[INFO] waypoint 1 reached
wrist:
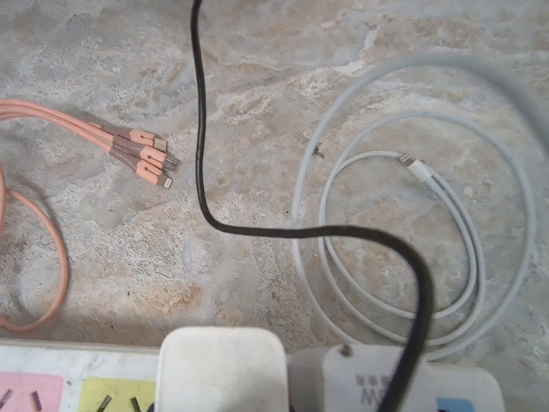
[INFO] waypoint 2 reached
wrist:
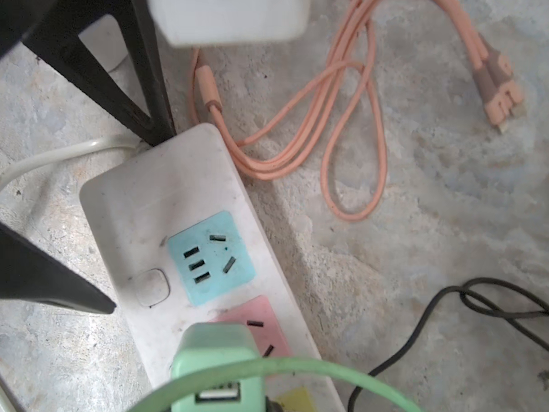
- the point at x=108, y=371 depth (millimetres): 152
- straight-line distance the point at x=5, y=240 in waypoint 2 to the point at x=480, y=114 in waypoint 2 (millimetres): 236
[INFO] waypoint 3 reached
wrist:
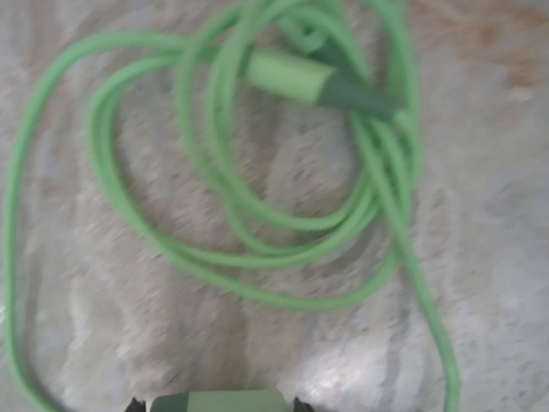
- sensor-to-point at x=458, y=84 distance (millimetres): 107
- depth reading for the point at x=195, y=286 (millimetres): 105
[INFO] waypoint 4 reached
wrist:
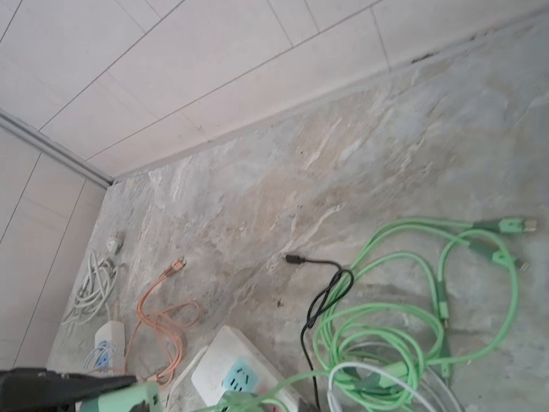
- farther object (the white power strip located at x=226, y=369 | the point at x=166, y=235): point at x=166, y=235
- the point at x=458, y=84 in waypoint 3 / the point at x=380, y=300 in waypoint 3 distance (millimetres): 66
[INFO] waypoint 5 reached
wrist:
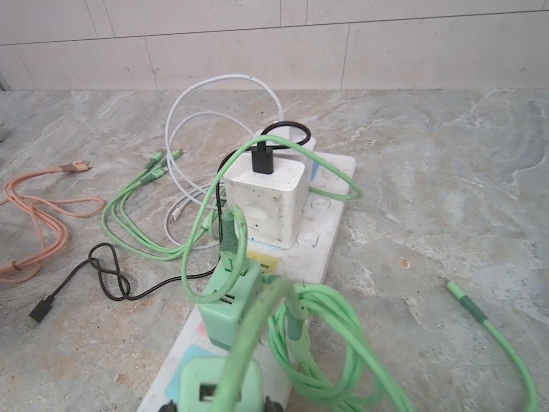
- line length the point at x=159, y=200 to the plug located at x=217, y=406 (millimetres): 296
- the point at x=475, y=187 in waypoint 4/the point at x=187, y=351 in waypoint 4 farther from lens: point at x=187, y=351 in waypoint 4
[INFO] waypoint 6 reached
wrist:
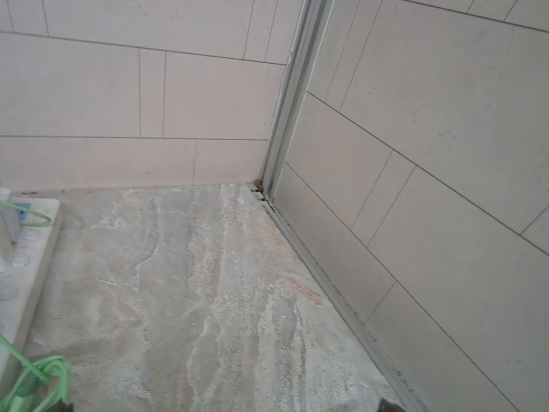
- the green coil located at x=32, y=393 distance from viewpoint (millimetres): 203
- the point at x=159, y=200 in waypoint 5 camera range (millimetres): 339
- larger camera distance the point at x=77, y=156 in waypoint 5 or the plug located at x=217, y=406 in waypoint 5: point at x=77, y=156 in waypoint 5
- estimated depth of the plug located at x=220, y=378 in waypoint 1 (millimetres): 68
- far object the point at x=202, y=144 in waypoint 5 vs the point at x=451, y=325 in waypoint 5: point at x=202, y=144 in waypoint 5
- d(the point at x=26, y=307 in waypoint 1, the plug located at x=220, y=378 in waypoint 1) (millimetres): 144
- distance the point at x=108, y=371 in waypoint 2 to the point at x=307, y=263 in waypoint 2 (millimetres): 128
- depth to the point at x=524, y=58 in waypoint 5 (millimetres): 487
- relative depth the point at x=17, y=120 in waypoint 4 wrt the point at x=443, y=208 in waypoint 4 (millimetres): 336
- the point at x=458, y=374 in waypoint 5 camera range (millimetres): 210
